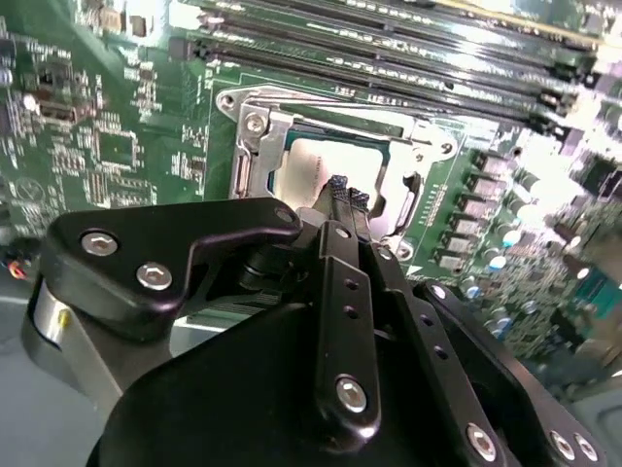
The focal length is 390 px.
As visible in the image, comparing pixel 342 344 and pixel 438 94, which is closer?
pixel 342 344

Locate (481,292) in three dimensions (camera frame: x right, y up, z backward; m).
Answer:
(0.094, -0.033, -0.210)

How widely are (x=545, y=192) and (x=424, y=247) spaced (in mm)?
61

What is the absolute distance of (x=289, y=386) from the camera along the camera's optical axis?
68 mm

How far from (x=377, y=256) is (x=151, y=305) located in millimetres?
73

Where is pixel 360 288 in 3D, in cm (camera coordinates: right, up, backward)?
(1.2, -1.4, -9.2)

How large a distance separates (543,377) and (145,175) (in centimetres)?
25.2

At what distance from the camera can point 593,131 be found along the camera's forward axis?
0.536 ft

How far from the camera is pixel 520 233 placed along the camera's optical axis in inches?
7.49

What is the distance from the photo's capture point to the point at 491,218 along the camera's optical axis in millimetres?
185

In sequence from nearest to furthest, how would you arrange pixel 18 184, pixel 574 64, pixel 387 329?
pixel 387 329 < pixel 574 64 < pixel 18 184

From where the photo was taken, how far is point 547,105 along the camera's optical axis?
0.15 metres

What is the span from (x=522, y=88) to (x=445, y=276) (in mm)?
97

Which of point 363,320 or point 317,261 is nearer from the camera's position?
point 363,320

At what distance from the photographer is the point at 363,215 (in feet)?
0.50

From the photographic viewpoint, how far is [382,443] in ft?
0.21

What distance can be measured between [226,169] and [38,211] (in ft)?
0.31

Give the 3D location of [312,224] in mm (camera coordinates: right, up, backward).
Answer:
(1, 2, -132)

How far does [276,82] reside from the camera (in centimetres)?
15.0

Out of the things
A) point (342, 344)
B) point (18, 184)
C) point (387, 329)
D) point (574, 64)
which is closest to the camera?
point (342, 344)

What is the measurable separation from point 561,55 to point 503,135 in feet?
0.11

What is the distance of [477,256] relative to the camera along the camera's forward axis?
19.7 centimetres

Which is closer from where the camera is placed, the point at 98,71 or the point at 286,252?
the point at 286,252
